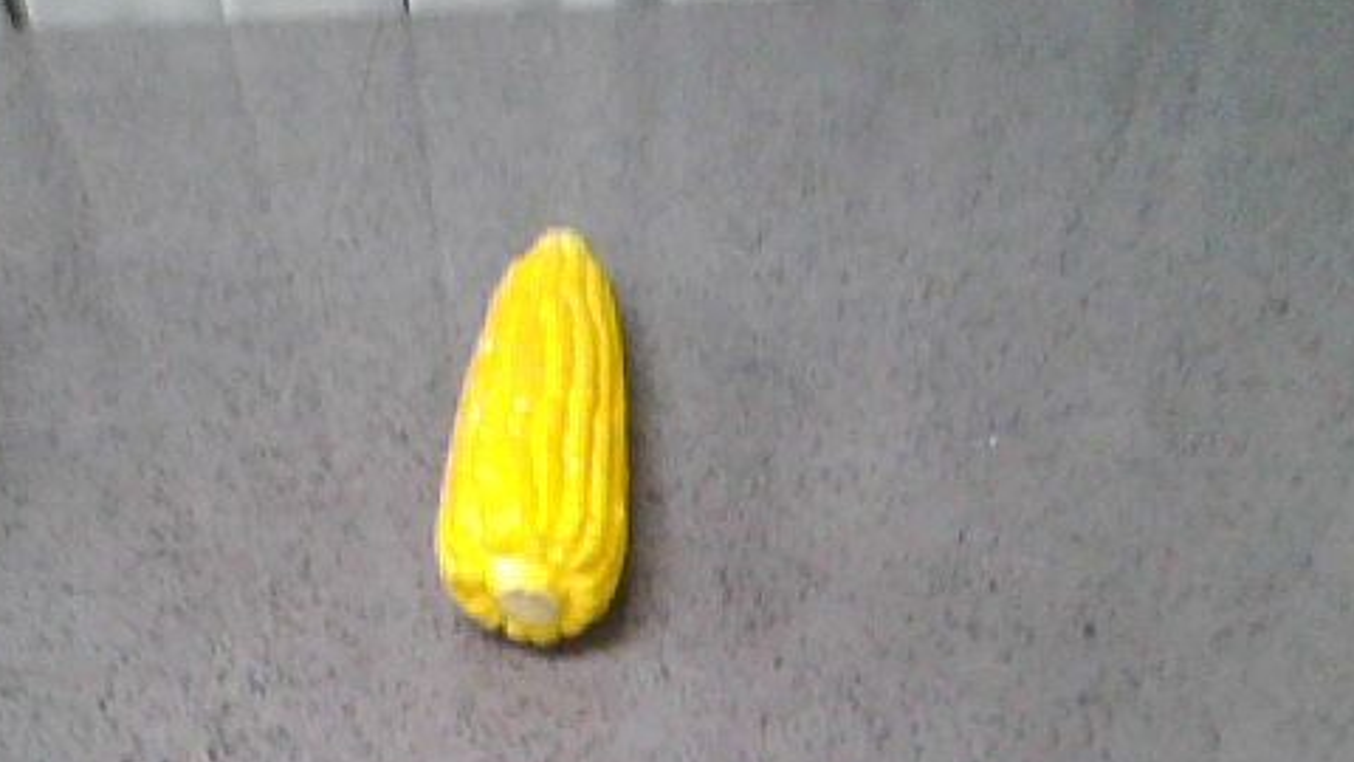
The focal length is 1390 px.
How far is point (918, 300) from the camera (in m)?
0.488
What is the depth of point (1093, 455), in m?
0.425
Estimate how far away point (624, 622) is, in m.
0.389
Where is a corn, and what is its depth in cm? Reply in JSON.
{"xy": [537, 461], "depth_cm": 37.1}
